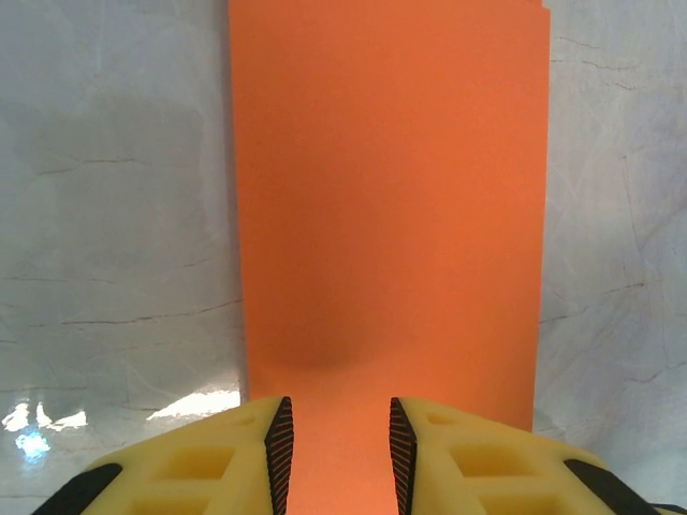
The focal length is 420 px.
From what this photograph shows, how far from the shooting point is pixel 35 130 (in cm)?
7.9

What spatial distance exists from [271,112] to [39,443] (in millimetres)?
89

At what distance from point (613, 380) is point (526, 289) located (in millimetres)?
81

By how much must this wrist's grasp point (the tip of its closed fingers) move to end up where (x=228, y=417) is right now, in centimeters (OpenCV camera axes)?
(-2.1, -0.6, -1.5)

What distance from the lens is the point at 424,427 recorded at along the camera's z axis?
73 millimetres

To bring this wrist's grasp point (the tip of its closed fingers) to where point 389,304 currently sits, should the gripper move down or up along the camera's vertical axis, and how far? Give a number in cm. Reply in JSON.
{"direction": "up", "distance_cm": 2.2}

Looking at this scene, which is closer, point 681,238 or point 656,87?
point 656,87

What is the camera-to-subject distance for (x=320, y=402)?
11.8 cm

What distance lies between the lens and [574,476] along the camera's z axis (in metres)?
0.058

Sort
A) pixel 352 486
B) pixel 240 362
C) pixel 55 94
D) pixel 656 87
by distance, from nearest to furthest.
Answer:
pixel 55 94
pixel 240 362
pixel 352 486
pixel 656 87

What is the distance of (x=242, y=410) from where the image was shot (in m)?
0.081

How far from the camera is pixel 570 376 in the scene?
169 mm

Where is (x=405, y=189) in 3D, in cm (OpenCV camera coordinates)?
(1.8, -1.9, 11.5)

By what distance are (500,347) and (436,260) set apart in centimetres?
4.6

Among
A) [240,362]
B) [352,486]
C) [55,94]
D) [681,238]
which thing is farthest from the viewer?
[681,238]

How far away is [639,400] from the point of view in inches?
7.74

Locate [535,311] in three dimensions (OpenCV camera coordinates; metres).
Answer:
(0.070, 0.019, 0.149)

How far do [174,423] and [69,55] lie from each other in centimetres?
8.3

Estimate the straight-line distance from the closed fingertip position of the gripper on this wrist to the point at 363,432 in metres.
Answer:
0.038

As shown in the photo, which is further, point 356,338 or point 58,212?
point 356,338

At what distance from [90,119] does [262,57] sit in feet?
0.124

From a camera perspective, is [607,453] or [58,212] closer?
[58,212]

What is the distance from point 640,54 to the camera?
0.145 meters

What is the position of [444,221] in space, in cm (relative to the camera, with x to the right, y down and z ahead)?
(3.1, -1.1, 12.3)

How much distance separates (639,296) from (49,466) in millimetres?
212

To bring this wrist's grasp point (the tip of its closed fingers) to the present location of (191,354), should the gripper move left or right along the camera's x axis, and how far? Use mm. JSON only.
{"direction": "left", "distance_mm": 36}

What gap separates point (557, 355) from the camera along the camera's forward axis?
0.162 meters
